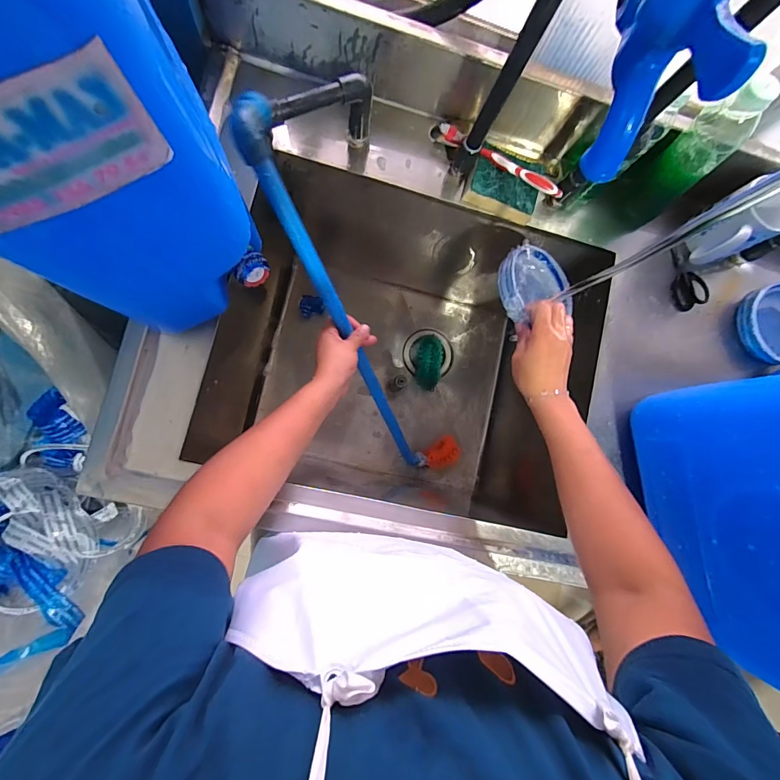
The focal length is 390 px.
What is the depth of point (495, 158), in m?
0.519
